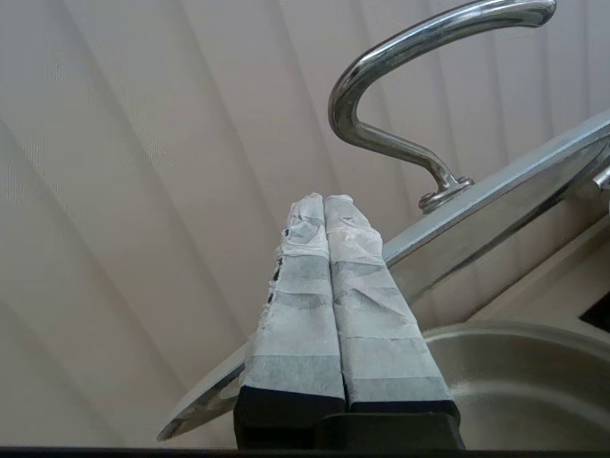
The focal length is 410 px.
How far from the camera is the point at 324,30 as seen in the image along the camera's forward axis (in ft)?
1.136

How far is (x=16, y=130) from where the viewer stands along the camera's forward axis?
26.7 centimetres

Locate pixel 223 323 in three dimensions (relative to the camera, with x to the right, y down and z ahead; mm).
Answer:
(-80, 93, 404)

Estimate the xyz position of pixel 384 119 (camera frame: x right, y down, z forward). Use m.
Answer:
(0.076, -0.105, 0.401)

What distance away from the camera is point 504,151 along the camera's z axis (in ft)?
1.608

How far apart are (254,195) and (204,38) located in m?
0.132

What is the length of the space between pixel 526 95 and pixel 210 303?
414 millimetres

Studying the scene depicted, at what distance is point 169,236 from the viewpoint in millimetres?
344

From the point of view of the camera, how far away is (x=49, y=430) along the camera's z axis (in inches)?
13.65

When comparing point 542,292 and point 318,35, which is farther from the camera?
point 542,292

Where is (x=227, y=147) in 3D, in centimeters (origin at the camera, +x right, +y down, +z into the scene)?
(-6.5, -6.7, 34.2)

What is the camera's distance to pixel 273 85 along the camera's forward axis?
0.344 metres

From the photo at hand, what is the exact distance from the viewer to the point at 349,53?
0.364 m

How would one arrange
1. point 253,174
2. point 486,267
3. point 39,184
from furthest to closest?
point 486,267
point 253,174
point 39,184

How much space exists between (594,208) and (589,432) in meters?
0.341

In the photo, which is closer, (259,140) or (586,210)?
(259,140)

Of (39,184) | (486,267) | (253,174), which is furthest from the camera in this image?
(486,267)

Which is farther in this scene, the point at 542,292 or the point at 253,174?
the point at 542,292

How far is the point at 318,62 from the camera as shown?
0.354 m

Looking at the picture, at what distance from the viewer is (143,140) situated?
1.011ft

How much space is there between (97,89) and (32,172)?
73 mm

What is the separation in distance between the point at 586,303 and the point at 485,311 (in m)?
0.116

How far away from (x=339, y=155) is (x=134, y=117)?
0.186 meters
